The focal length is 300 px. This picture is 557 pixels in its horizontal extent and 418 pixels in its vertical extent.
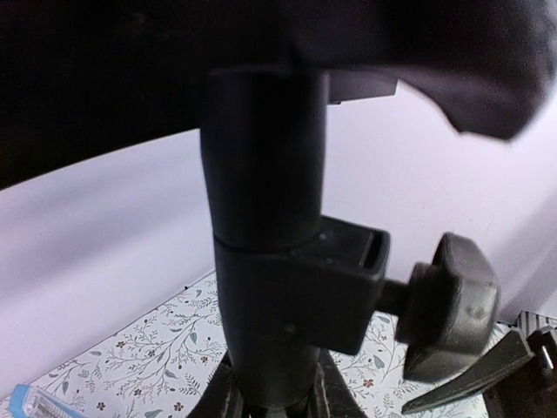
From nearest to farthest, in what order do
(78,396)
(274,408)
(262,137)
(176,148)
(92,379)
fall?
1. (262,137)
2. (274,408)
3. (78,396)
4. (92,379)
5. (176,148)

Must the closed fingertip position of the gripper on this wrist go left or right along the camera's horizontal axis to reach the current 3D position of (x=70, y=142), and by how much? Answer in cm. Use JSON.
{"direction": "left", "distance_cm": 3.1}

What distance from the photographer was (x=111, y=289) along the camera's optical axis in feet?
1.702

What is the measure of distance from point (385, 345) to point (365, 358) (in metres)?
0.050

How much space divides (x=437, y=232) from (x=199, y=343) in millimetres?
542

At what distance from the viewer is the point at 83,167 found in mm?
433

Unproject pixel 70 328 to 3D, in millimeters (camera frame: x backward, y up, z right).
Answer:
(-449, -241, -401)

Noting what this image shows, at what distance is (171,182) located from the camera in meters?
0.593

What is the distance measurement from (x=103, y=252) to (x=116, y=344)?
19.1 centimetres

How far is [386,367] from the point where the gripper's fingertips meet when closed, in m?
0.464

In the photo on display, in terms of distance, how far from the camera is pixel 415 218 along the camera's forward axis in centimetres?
60.2

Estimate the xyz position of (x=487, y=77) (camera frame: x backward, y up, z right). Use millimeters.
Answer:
(-27, 15, 25)

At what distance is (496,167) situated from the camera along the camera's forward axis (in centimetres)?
45.5

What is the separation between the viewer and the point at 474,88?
2.9 centimetres

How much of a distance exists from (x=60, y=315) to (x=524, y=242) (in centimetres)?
92.5

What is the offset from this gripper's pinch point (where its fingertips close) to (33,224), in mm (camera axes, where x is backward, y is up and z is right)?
(-281, 20, -399)

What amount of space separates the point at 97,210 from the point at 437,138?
2.153ft

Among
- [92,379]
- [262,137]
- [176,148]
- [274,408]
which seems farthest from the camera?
[176,148]

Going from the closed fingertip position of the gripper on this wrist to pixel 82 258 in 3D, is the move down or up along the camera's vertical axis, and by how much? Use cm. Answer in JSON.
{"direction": "down", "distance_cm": 4.6}

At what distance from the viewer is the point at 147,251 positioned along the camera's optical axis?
1.891 feet

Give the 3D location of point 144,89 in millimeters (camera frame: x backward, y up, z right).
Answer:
(-38, 17, -19)

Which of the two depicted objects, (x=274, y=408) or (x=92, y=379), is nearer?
(x=274, y=408)

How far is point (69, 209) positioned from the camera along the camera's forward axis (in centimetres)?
42.6

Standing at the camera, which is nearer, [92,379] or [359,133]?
[92,379]

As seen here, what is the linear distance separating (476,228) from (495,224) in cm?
4.4

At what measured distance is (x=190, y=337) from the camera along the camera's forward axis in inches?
20.86

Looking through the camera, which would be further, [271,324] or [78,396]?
[78,396]
